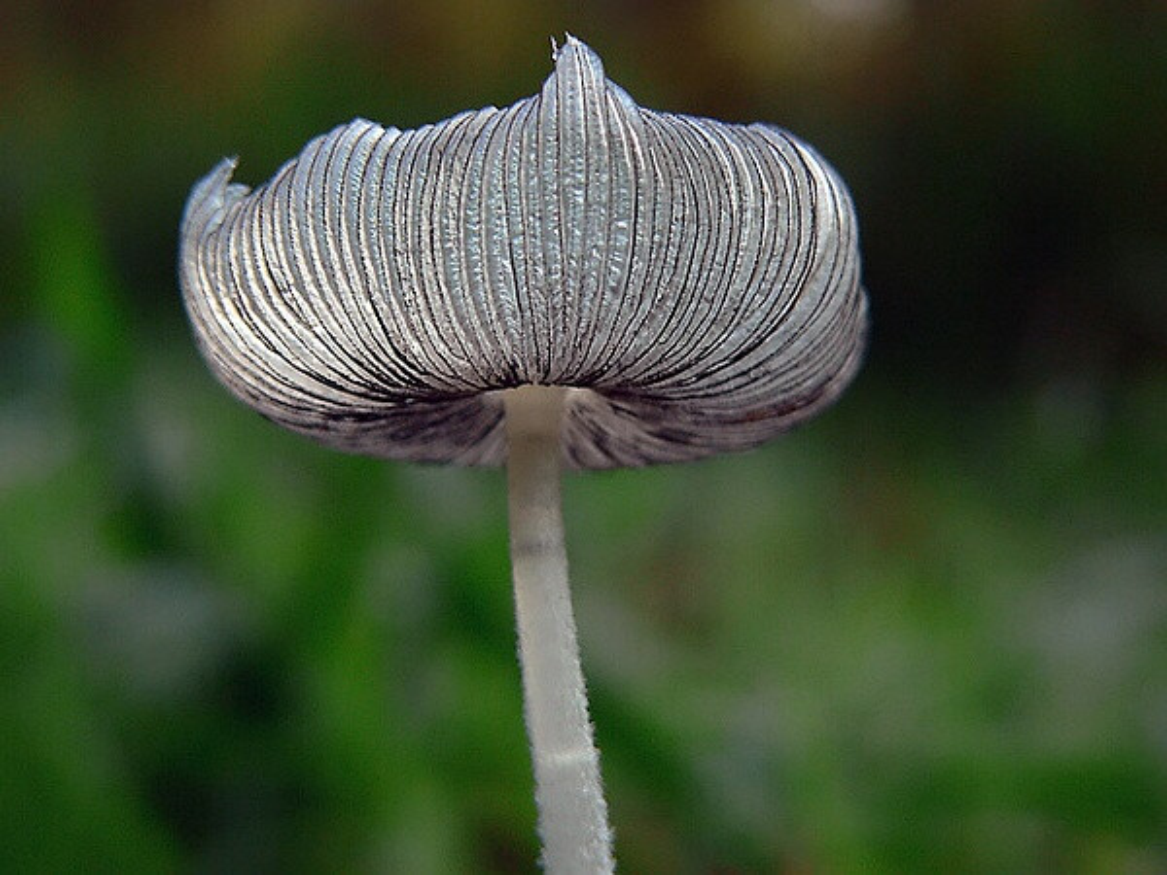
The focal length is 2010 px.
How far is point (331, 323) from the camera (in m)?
0.087
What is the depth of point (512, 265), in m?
0.083
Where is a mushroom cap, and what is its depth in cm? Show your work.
Position in the image: (531, 282)
Endpoints: (181, 282), (858, 277)
Span in pixels = √((858 - 181)² + (282 - 277)²) = 677 px
Physical span ≈ 2.9 cm
Depth = focal length · physical span / span in pixels = 2010 · 2.9 / 677 = 8.6 cm
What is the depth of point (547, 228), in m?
0.082
